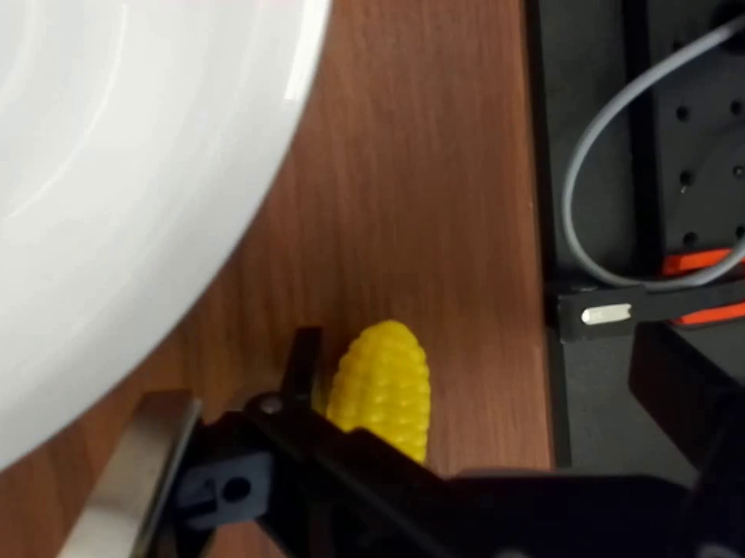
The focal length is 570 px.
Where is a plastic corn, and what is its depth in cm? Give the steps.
Position in the image: (379, 394)
Endpoints: (340, 362), (429, 401)
Span in the image = √((429 − 340)² + (401 − 362)²) = 97 px
True span ≈ 2.7 cm
Distance = focal length × true span / span in the image = 570 × 2.7 / 97 = 15.9 cm
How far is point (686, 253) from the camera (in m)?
0.233
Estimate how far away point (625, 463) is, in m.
0.255
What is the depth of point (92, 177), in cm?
12.8
